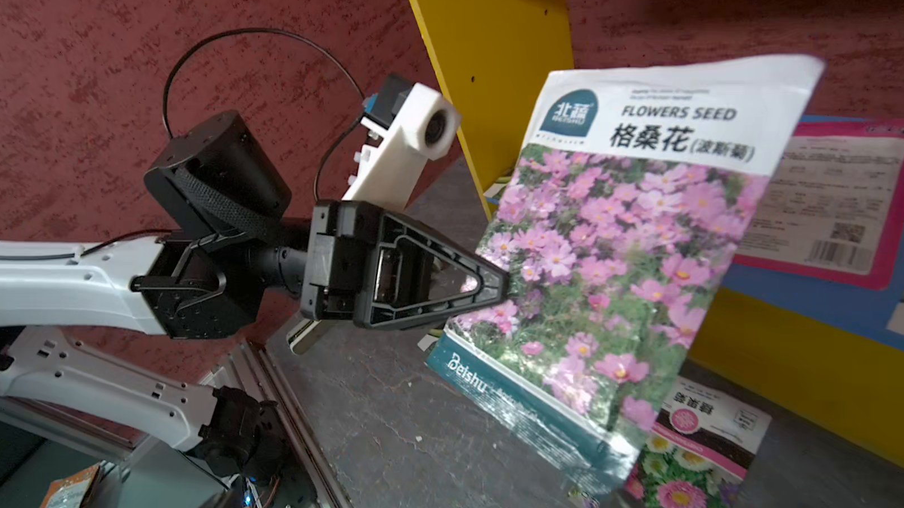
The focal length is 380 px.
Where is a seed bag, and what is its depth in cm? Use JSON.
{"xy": [654, 148], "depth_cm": 16.0}
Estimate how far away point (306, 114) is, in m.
0.713
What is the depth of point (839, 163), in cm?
31.6
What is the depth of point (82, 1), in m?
0.498
